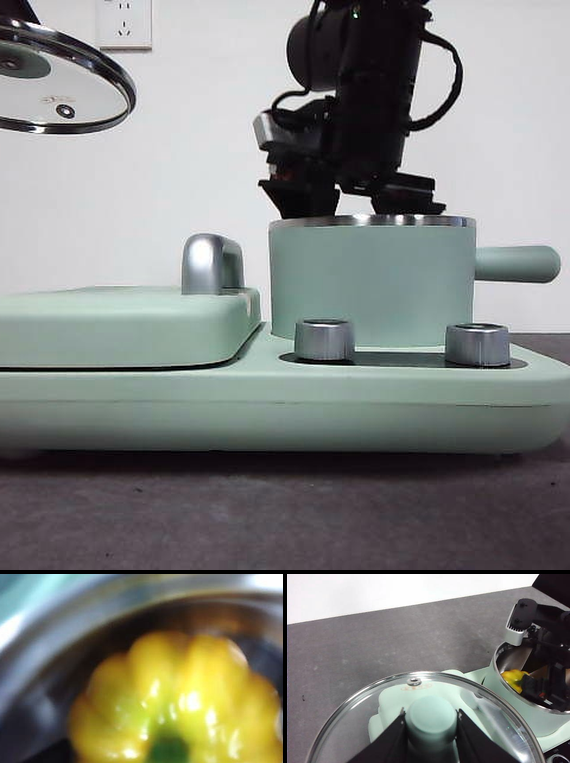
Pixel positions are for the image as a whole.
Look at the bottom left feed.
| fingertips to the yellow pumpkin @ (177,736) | 0.027 meters |
